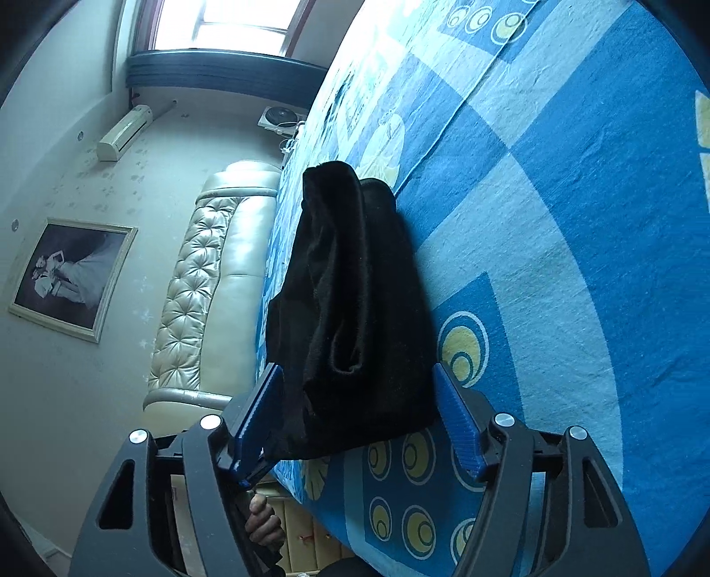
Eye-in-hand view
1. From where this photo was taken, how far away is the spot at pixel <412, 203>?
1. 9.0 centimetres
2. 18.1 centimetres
2.
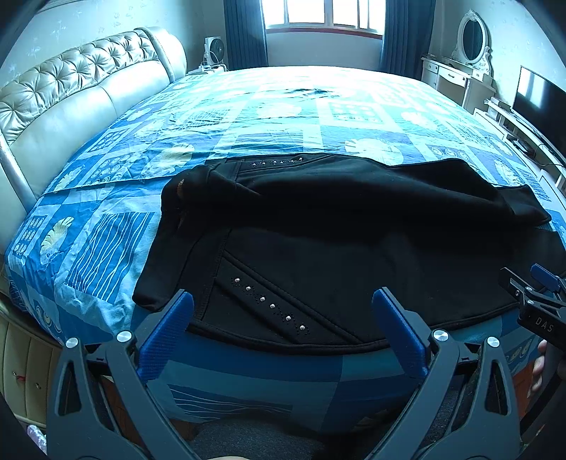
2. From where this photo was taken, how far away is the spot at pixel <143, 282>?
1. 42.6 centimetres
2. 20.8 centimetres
2.
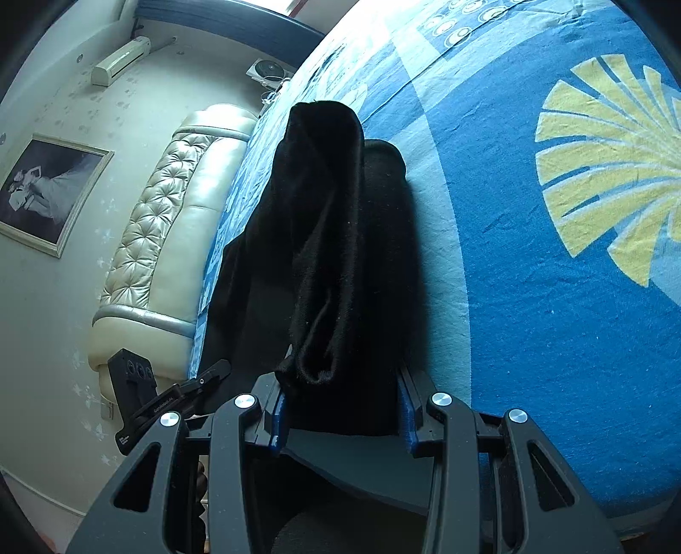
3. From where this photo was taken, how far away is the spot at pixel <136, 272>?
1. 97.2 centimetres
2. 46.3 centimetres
1.
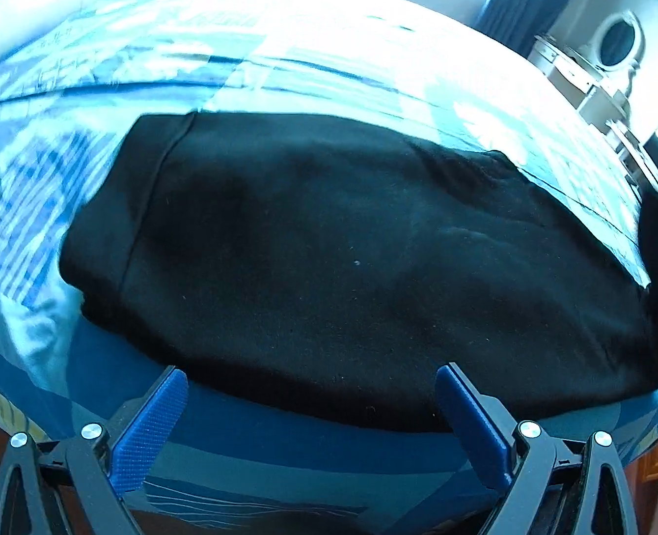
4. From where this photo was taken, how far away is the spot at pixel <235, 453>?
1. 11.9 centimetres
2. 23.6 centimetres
1.
